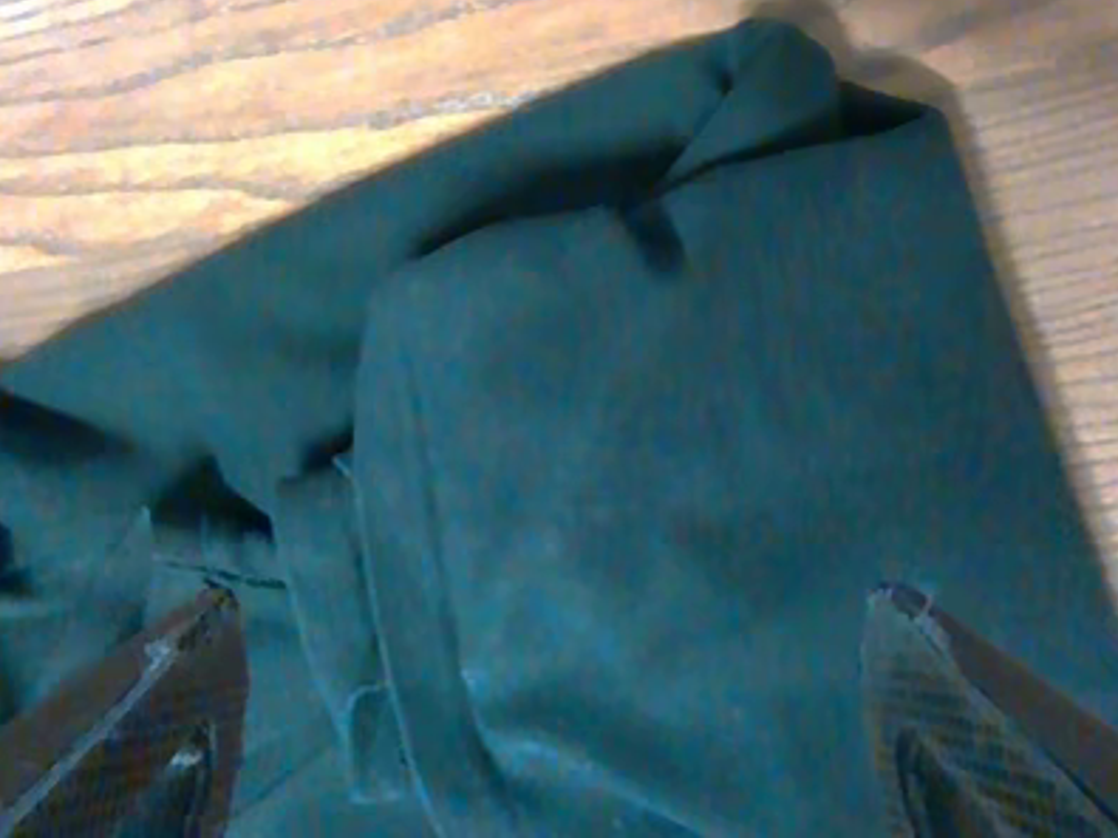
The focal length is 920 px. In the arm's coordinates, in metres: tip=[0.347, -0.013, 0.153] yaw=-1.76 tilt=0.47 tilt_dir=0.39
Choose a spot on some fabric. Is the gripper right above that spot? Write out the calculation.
Fabric: at (672, 471)
Where the gripper would land: (705, 438)
Error right in the picture ≈ -0.008 m
Error up in the picture ≈ -0.009 m
Picture right, in the arm's axes = (cos(yaw), sin(yaw)) = (cos(-1.76), sin(-1.76)) = (-0.188, -0.982)
Picture up, in the arm's axes = (-sin(yaw), cos(yaw)) = (0.982, -0.188)
Move = error right * picture right + error up * picture up = -0.008 * (-0.188, -0.982) + (-0.009) * (0.982, -0.188) = (-0.007, 0.010) m
Target = tip + move = (0.347, -0.013) + (-0.007, 0.010) = (0.340, -0.003) m
Length of the move = sqrt((-0.007)^2 + 0.010^2) = 0.012 m
Lined up (within 0.02 m)? 0.012 < 0.02, so yes
